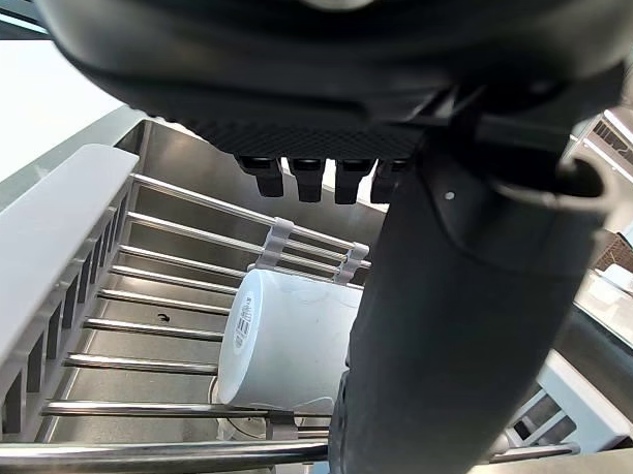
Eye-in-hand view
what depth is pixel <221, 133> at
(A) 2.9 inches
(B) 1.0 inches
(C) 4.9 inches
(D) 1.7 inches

A

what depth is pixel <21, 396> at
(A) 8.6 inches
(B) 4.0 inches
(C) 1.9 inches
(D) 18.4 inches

B

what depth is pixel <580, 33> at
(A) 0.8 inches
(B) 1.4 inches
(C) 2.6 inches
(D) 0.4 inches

B

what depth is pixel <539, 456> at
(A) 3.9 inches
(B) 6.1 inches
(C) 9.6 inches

B

